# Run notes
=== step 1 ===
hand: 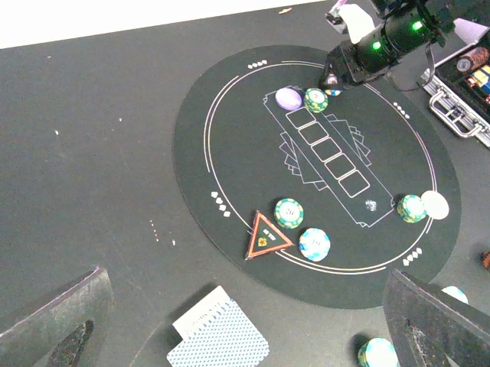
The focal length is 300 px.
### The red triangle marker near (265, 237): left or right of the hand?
Right

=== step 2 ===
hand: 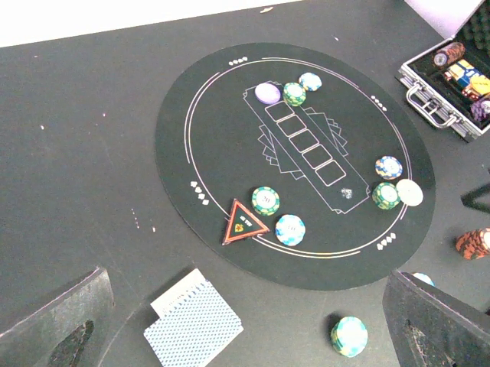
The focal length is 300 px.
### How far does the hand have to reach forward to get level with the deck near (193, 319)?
6.2 inches

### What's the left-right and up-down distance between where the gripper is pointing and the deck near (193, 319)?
Left by 2.3 inches, then down by 7.9 inches

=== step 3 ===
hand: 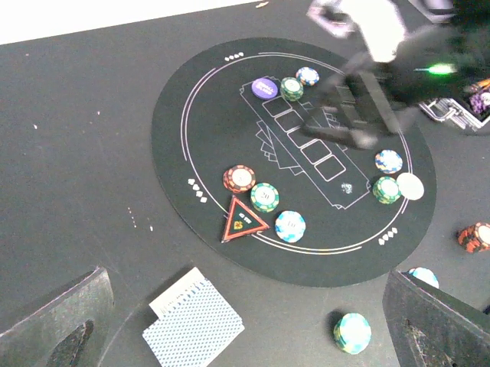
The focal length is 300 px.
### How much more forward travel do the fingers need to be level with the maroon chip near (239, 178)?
12.5 inches

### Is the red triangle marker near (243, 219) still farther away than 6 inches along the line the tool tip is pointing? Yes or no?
Yes

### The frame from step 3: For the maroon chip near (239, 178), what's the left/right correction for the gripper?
Left by 0.6 inches

